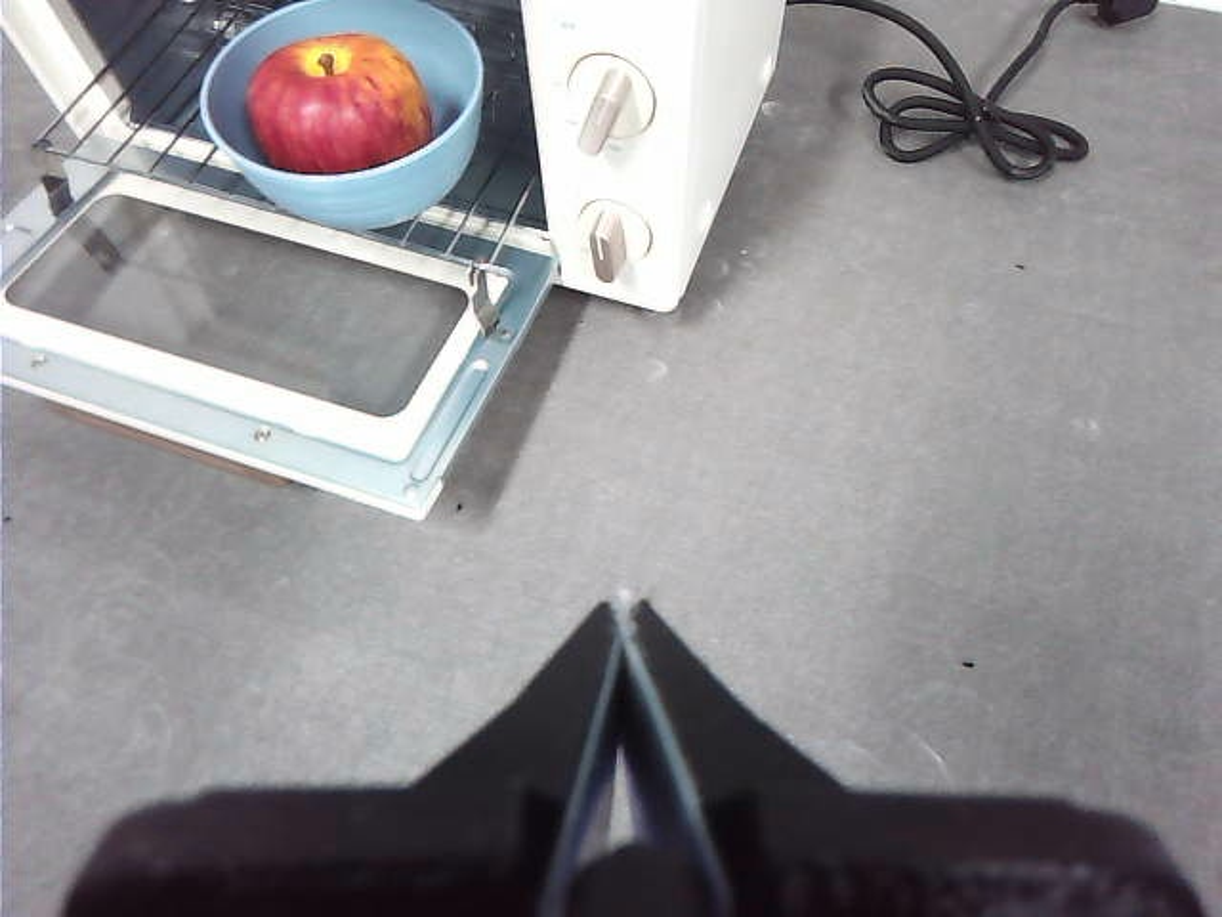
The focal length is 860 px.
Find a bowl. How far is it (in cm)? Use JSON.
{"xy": [384, 188], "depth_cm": 35.4}
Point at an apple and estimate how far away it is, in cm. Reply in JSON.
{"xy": [340, 106], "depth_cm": 35.2}
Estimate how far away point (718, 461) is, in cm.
44.4
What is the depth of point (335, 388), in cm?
46.7
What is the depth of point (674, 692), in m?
0.098
